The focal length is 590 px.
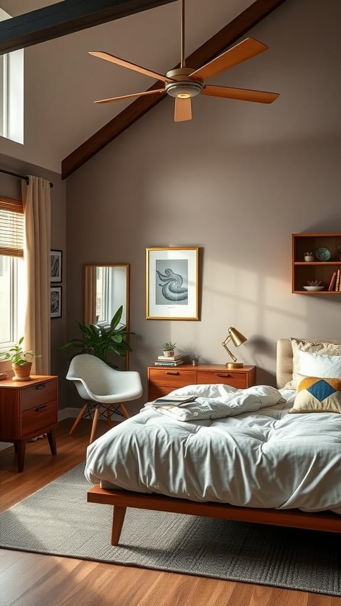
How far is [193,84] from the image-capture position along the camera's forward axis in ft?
11.5

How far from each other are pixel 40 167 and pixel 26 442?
2.64 meters

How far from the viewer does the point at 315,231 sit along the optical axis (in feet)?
18.1

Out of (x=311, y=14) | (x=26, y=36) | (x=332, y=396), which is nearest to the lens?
(x=26, y=36)

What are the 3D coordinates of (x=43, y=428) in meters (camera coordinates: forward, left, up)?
(4.94, 1.06, -1.05)

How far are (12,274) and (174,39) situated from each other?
2618mm

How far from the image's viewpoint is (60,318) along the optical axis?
6340 millimetres

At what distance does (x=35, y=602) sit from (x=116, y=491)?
72 centimetres

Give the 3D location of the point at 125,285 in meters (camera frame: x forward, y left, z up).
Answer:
(6.21, 0.47, 0.18)

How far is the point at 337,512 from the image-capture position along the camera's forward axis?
2.90 m

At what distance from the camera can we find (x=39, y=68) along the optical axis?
500 centimetres

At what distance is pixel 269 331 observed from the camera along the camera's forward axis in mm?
5703

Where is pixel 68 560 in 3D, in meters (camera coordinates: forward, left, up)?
(3.12, 0.53, -1.35)

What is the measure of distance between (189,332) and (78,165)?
6.98 ft

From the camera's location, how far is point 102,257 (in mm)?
6328

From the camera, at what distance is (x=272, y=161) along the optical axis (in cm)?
566

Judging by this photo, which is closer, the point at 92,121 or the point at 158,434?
the point at 158,434

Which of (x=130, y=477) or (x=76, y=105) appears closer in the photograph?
(x=130, y=477)

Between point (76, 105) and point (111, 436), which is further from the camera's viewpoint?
point (76, 105)

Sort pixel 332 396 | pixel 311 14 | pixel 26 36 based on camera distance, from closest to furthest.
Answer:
pixel 26 36
pixel 332 396
pixel 311 14

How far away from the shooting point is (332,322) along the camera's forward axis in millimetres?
5484

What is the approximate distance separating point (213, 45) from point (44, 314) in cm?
301

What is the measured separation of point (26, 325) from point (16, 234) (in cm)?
83
